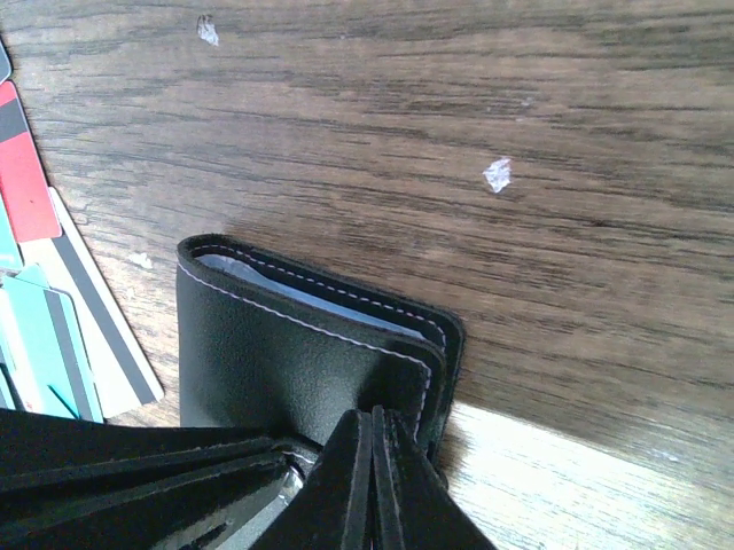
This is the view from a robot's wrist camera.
Say which is nearer to the lens: the spot at pixel 92,235 or the spot at pixel 640,347. -> the spot at pixel 640,347
What's the depth of the spot at pixel 512,432 in this frame? In centimetres, please. -> 9.7 centimetres
How far from the spot at pixel 528,250 is the spot at pixel 640,347? In centimetres, please. -> 2.6 centimetres
please estimate depth for the spot at pixel 528,250
In centimetres, please. -> 8.4 centimetres
Is the camera more than 6.7 centimetres away from the spot at pixel 487,359? -> yes
